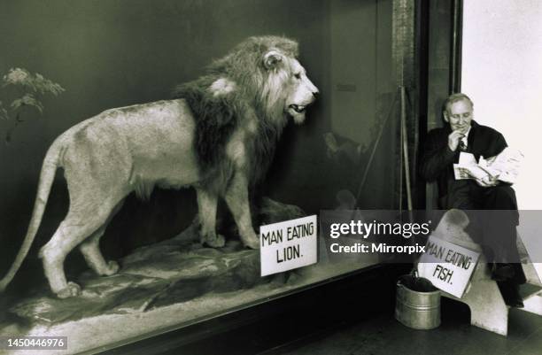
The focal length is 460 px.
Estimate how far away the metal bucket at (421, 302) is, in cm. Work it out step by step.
Opposite edges: (418, 277), (419, 329)
True span ≈ 35.1 cm
Span in the image = √((419 − 418)² + (329 − 277)²) = 52 px
Distance = focal length × true span / span in the image = 460 × 35.1 / 52 = 310.5 cm
